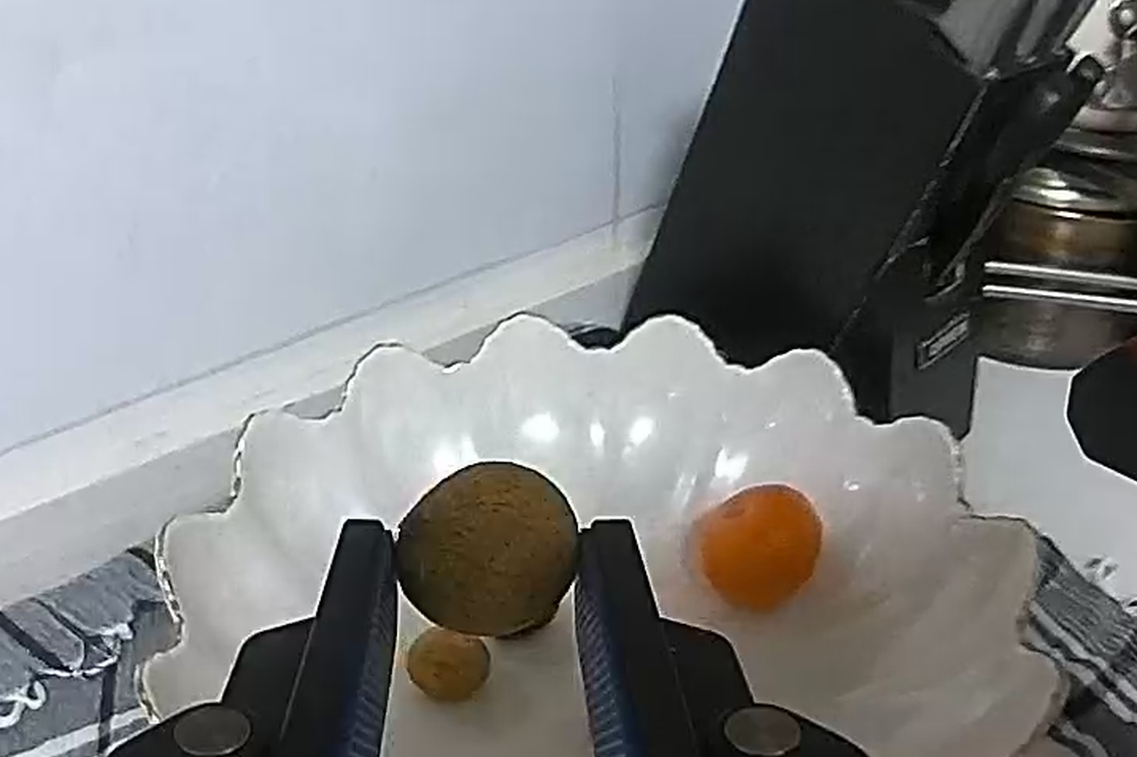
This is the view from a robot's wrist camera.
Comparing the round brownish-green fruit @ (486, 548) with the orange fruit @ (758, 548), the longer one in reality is the orange fruit.
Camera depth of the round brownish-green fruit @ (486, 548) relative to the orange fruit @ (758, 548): closer.
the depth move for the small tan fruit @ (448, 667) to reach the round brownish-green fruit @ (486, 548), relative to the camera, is closer
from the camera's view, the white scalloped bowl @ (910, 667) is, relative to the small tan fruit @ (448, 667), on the right.
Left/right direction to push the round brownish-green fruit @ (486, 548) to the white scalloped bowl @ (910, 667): right.
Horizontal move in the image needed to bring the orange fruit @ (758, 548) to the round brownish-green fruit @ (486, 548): left.
